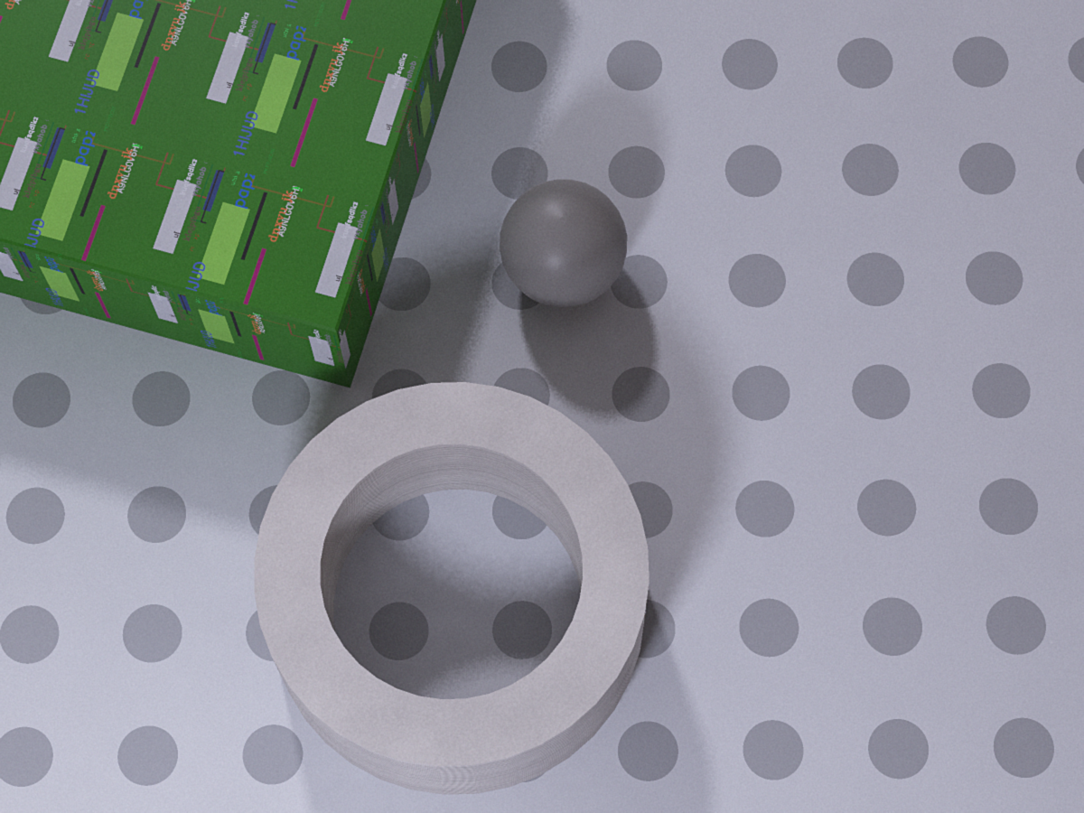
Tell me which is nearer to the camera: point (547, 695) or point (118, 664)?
point (547, 695)

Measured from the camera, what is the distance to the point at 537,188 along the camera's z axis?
0.827m

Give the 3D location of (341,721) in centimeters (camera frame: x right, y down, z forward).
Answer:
(-5.7, 8.9, 76.1)

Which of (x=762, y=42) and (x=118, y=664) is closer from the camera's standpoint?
(x=118, y=664)

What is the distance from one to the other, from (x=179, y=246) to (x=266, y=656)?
127mm

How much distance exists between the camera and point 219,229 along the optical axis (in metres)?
0.801

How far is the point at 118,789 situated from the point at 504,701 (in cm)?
12.7

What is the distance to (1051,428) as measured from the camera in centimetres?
83.6

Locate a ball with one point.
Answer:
[563, 243]

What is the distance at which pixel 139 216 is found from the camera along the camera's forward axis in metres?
0.802

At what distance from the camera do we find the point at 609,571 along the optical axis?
0.774m

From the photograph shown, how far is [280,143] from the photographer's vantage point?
31.86 inches

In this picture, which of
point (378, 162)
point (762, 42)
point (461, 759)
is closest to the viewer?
point (461, 759)

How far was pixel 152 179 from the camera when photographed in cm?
80.6

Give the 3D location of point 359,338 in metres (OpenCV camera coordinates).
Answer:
(-0.057, -0.021, 0.833)

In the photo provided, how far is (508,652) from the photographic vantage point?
816mm

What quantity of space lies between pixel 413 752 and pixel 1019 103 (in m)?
0.296

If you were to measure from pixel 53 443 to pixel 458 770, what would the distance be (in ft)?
0.571
